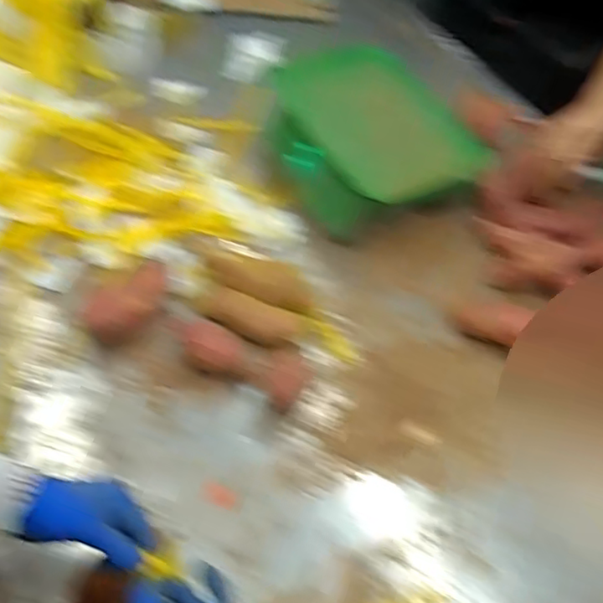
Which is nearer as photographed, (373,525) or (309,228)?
(373,525)

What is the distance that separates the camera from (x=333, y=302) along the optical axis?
31.44 inches

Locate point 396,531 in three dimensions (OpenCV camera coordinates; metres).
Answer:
(0.100, 0.243, 0.631)

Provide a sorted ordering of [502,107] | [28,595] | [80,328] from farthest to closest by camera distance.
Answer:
[502,107]
[80,328]
[28,595]

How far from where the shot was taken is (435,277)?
83.2cm

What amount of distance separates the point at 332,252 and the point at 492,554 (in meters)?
0.423

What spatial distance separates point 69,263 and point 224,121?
34.5 centimetres

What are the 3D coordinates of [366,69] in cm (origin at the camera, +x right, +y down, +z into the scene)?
(9.4, -33.8, 92.5)

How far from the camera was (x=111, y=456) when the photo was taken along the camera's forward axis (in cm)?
63.6

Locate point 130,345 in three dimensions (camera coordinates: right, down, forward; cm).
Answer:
(-20.3, 5.2, 70.7)

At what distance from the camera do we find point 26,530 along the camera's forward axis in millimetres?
454

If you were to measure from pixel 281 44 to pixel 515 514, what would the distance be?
0.829 metres

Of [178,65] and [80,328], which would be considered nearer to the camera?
[80,328]

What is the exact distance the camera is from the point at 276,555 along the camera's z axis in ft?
1.957

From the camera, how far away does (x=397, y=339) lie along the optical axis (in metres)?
0.781

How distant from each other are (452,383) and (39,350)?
499 mm

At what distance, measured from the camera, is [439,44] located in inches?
44.81

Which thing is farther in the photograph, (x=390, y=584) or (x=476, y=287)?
(x=476, y=287)

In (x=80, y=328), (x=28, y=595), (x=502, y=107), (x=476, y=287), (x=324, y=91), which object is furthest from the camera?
(x=502, y=107)

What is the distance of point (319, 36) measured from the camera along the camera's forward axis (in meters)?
1.117

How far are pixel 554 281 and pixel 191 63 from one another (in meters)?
0.670

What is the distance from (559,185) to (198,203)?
1.741 ft

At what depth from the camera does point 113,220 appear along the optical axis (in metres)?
0.799
